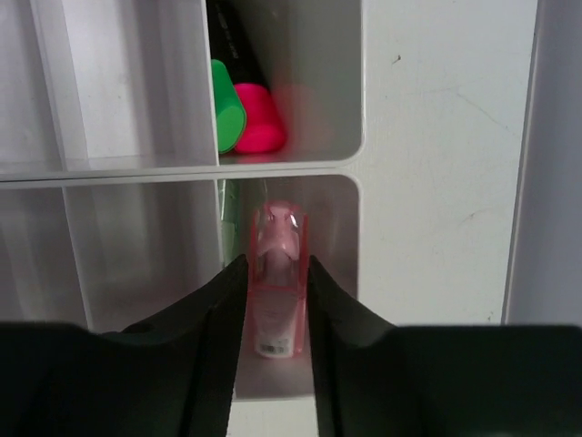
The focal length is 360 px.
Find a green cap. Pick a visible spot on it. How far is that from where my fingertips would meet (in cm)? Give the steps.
Where the fingertips would meet: at (276, 263), depth ≈ 14.9 cm
Green cap: at (227, 118), depth ≈ 14.3 cm
Forward = object depth - fingertip depth = 14.3 - 14.9 = -0.6 cm
Right of the fingertips ≈ -1.9 cm
Down from the fingertips ≈ -5.9 cm
Straight-line distance = √(forward² + right² + down²) = √((-0.6)² + (-1.9)² + (-5.9)²) = 6.2 cm
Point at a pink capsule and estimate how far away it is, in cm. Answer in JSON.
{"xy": [277, 273], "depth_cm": 14.1}
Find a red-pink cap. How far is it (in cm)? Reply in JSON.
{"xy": [259, 127], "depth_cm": 16.7}
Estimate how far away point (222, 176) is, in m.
0.127
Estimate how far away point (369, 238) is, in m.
0.308
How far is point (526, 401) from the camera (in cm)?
3.0
